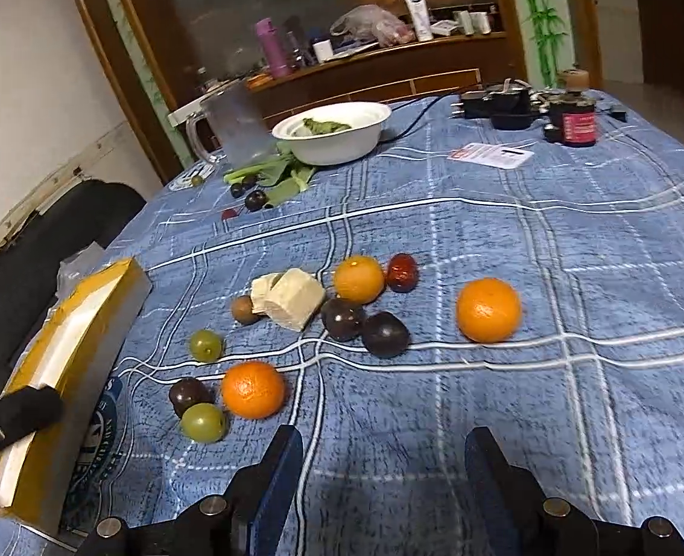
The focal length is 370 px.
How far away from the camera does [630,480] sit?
103mm

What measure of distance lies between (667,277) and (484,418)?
0.161 metres

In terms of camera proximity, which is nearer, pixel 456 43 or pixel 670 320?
pixel 670 320

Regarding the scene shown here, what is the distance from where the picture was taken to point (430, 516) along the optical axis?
127mm

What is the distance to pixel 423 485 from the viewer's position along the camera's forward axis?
0.140 meters

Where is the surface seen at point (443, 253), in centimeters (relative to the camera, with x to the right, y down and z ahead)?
(6.9, -1.8, 24.8)

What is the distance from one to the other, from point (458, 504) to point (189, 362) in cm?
21.7

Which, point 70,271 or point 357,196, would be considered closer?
point 357,196

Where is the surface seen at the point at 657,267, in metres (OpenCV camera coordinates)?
(0.207, -0.017, 0.181)

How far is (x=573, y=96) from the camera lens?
0.322 m

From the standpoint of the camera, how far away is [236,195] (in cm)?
50.6

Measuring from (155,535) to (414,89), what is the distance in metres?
1.182

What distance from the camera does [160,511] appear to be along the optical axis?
167 millimetres

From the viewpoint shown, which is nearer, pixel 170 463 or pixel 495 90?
pixel 170 463

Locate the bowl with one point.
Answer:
(333,131)

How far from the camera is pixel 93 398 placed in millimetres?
262

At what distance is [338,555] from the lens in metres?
0.125

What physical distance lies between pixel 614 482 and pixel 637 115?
0.507 meters

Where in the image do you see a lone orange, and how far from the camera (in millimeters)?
(488,310), 177 millimeters
